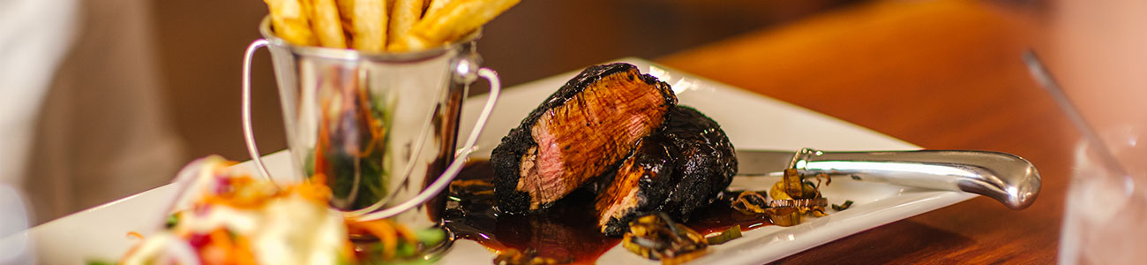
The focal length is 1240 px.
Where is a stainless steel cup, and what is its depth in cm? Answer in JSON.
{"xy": [374, 122], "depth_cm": 45.2}
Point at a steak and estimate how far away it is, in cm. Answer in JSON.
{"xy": [577, 134], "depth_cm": 52.5}
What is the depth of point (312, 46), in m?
0.45
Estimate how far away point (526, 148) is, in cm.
52.3
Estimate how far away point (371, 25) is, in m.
0.45
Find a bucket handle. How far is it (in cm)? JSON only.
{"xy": [423, 193], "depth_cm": 48.0}
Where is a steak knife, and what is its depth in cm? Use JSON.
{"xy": [910, 170], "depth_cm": 52.5}
